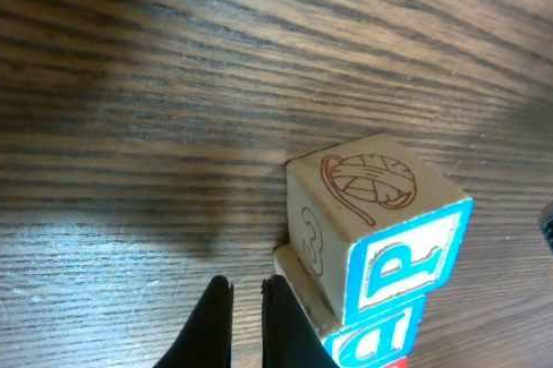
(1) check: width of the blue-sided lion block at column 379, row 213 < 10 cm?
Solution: yes
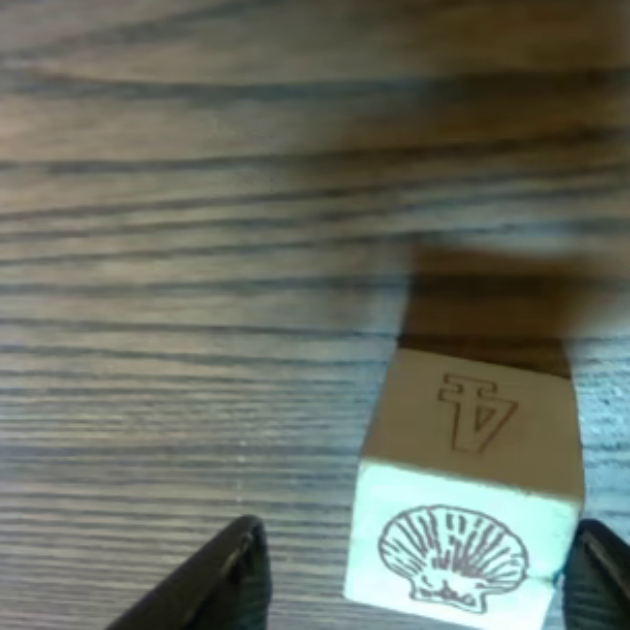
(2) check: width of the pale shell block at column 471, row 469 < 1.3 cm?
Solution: no
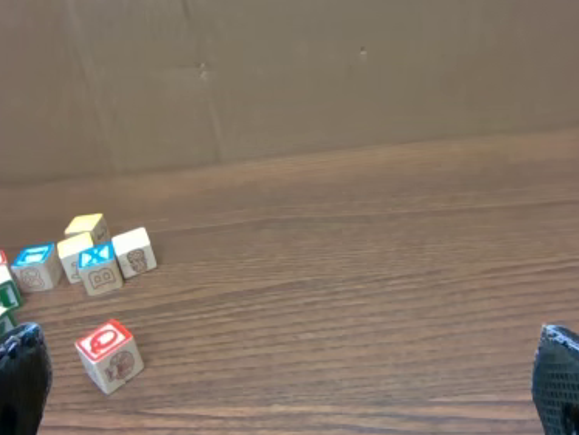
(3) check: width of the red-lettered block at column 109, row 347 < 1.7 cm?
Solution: no
